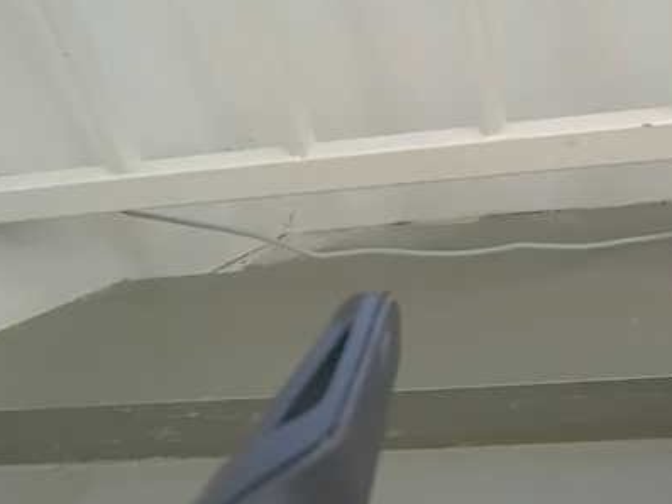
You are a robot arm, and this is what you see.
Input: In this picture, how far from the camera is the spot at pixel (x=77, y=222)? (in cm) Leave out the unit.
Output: 110.3
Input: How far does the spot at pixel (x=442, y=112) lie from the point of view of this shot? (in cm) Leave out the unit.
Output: 103.5
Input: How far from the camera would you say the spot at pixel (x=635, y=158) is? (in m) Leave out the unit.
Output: 0.726
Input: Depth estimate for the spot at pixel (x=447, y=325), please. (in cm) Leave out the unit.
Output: 84.8
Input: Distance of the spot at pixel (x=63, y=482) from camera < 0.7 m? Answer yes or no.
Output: no
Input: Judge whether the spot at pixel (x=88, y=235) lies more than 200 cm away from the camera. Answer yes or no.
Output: no
